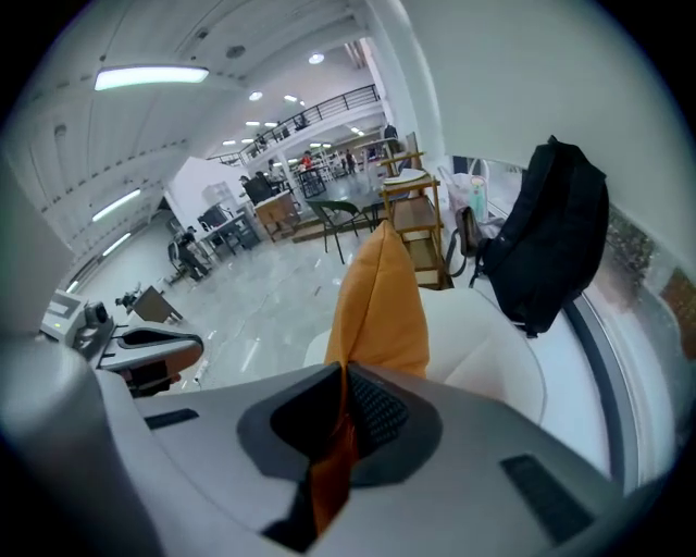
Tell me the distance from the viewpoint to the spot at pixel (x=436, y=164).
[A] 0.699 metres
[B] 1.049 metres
B
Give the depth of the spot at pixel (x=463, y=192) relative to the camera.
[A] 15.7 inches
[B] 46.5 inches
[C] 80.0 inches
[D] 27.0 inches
D
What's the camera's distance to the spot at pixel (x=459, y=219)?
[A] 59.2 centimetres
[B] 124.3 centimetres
A
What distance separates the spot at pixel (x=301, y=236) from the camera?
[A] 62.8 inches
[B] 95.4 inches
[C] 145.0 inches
B
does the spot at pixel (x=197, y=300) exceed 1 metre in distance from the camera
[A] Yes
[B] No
A
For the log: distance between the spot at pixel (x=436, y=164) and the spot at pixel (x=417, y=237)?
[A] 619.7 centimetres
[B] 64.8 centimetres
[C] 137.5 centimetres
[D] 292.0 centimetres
B
